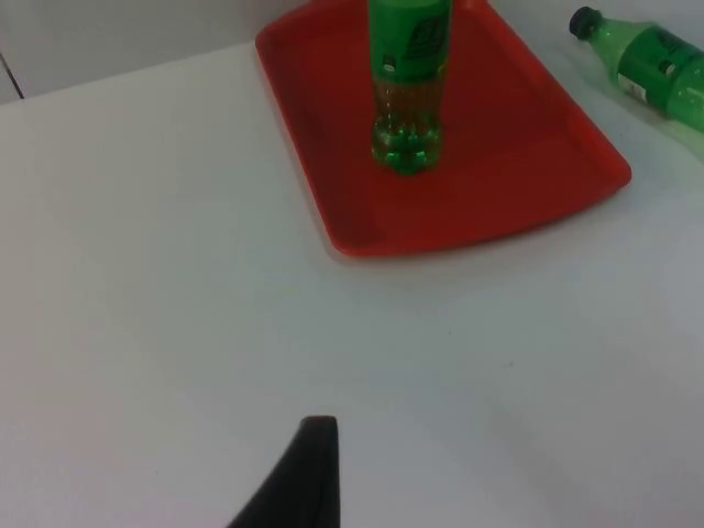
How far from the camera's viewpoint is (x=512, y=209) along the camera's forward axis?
552 mm

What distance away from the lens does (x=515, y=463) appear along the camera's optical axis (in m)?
0.42

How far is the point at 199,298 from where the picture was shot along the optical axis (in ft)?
1.69

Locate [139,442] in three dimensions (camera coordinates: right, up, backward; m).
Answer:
(-0.141, -0.108, -0.440)

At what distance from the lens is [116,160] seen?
2.042 ft

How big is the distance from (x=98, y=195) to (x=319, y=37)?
0.29 m

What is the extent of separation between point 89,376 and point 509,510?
0.29m

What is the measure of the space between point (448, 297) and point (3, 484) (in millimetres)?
321

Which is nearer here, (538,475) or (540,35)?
(538,475)

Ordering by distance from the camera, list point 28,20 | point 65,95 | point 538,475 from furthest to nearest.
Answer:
point 65,95, point 28,20, point 538,475

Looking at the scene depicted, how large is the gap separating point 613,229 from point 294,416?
291mm

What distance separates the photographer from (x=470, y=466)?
41.8 cm

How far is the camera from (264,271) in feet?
1.73

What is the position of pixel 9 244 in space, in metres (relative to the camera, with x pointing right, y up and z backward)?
(-0.285, 0.026, -0.560)

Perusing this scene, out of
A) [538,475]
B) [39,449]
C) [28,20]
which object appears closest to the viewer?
[538,475]

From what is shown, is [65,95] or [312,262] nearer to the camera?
[312,262]

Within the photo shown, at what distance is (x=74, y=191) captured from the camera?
59.8 centimetres

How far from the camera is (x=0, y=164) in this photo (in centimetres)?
62.7

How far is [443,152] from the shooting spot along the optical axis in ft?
1.97

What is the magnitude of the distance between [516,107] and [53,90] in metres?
0.46

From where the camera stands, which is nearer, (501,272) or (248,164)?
(501,272)

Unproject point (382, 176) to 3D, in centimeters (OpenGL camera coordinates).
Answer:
(2.3, 8.7, -58.6)

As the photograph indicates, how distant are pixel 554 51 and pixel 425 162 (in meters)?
0.23
